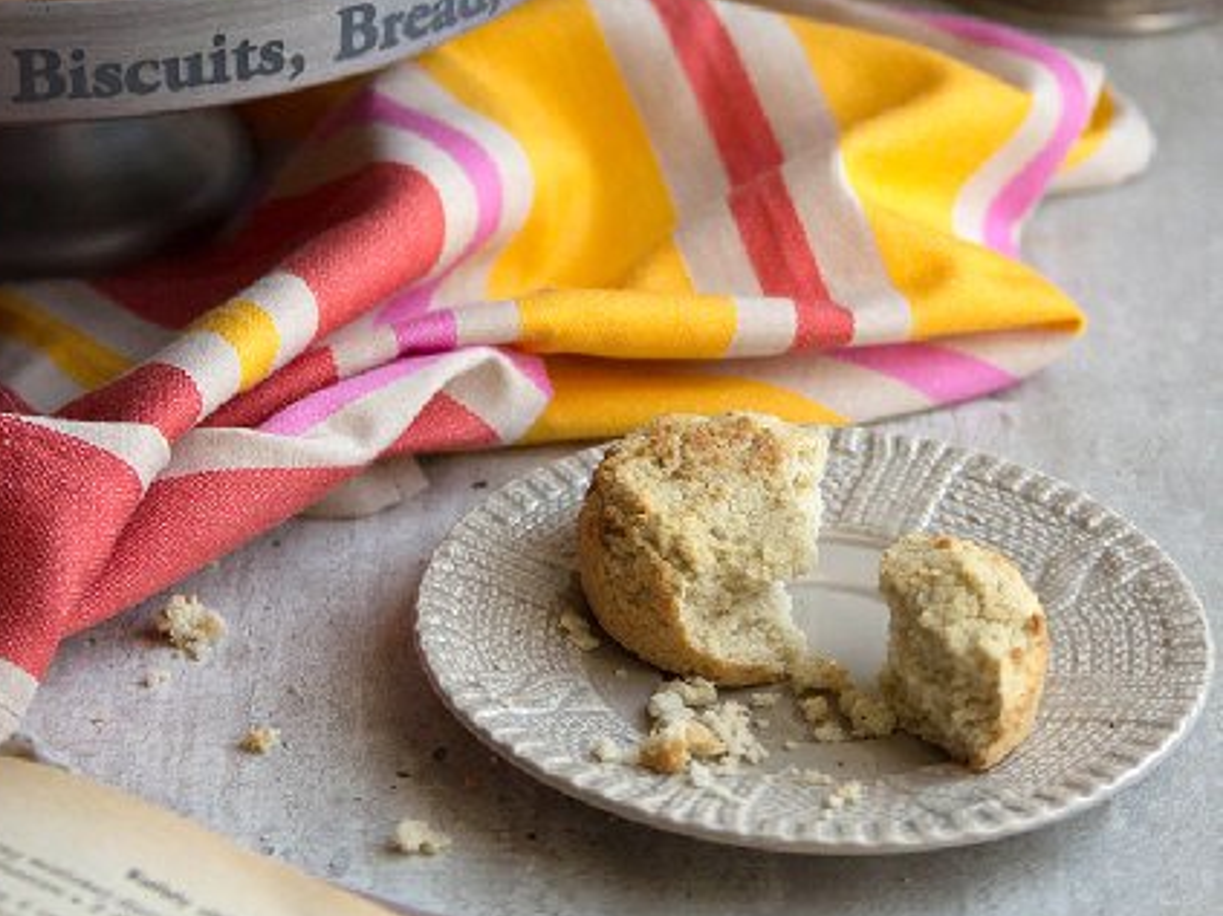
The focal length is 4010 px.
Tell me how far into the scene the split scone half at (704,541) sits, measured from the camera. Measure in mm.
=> 768
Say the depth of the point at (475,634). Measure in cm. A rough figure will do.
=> 77
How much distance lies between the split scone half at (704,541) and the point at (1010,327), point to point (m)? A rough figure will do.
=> 0.15
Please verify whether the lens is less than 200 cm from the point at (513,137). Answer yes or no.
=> yes
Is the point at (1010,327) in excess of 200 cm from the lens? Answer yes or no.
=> no
